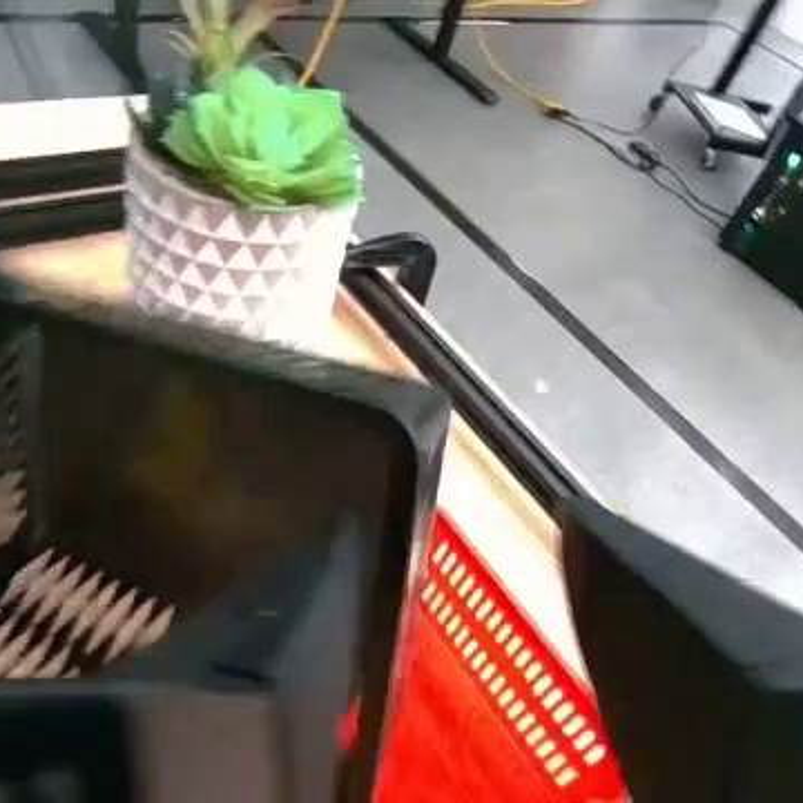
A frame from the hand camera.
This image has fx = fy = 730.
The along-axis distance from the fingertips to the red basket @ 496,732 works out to 172 millimeters.
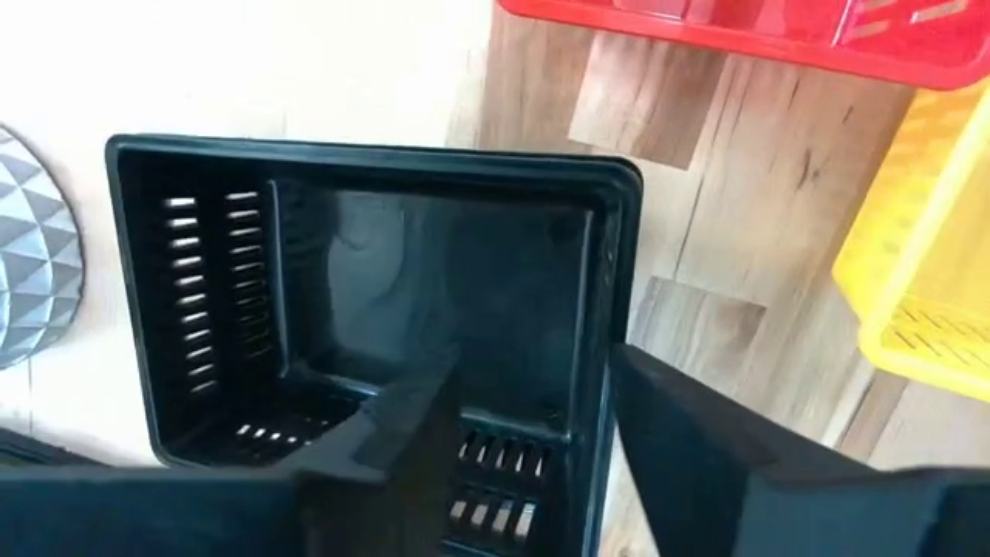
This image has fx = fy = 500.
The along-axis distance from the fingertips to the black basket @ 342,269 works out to 107 millimeters.
